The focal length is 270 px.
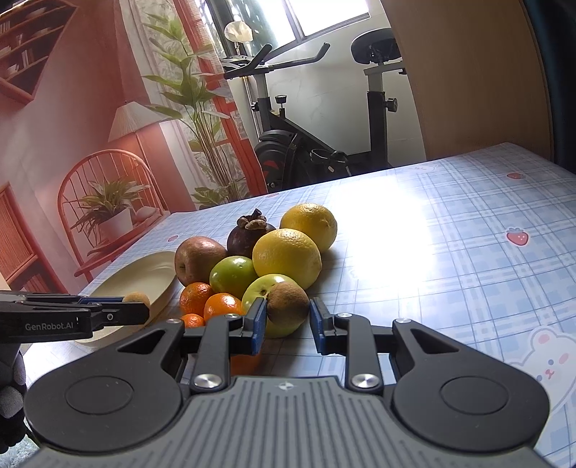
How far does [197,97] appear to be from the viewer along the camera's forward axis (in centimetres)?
101.9

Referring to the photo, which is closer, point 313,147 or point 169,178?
point 169,178

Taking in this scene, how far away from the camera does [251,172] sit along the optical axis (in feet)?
4.137

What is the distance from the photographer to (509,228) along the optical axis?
0.644 ft

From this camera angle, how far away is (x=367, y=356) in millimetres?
67

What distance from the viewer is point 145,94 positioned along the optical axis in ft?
2.828

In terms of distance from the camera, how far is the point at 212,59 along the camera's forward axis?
1.019 meters

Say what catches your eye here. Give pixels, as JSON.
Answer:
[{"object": "green apple", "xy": [262, 288]}]

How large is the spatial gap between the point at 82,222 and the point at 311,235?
0.921 m

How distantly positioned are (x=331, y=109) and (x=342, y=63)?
10.53 inches

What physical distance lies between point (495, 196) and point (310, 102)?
4.250 feet

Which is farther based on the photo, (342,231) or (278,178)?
(278,178)

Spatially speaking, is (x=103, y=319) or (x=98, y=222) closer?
(x=103, y=319)

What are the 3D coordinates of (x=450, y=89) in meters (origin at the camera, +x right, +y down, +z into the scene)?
(0.342, -0.307, 0.415)

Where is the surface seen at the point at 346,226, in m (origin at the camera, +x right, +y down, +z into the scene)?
(0.074, -0.013, 0.321)

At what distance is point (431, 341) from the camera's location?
71 millimetres

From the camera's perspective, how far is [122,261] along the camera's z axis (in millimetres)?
512

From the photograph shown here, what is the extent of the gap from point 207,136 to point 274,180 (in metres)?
0.445
